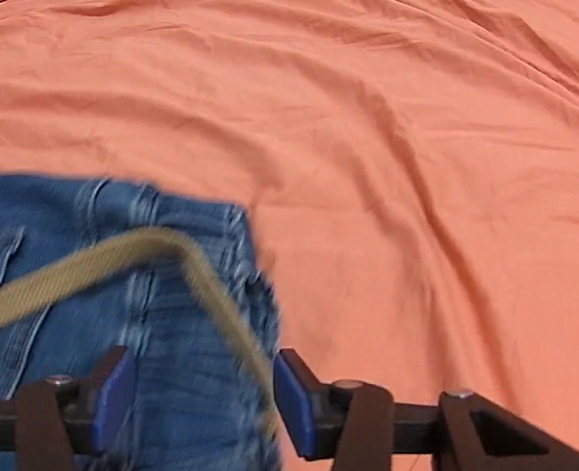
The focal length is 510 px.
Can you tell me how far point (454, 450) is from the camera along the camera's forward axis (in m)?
0.07

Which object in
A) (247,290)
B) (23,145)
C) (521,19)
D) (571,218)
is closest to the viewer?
(247,290)

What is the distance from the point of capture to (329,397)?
3.82 inches

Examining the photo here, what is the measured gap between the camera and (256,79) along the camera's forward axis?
0.48 metres

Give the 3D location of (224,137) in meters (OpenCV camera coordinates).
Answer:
(-0.051, -0.079, 0.403)

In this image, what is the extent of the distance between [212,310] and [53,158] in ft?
0.81

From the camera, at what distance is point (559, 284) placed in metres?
0.30

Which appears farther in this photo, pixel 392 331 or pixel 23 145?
pixel 23 145

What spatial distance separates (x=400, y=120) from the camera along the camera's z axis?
0.41 meters

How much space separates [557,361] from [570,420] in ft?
0.12

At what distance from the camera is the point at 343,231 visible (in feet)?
1.09

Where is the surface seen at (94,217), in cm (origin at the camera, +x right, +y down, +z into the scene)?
(-10.9, -1.0, 26.9)

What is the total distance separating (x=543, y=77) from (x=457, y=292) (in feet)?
1.10

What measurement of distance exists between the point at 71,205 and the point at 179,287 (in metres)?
0.09

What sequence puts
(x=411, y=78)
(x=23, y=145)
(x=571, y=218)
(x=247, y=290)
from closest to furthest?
(x=247, y=290) → (x=571, y=218) → (x=23, y=145) → (x=411, y=78)

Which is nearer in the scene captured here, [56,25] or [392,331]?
[392,331]

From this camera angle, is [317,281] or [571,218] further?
[571,218]

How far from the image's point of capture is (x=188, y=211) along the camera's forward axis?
27.3cm

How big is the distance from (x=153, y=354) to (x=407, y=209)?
0.20m

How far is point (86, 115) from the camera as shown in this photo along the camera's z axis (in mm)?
431

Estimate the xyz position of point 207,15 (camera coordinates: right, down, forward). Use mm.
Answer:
(-96, -277, 591)

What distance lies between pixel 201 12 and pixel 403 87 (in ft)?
0.97

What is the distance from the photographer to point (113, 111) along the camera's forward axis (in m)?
0.43
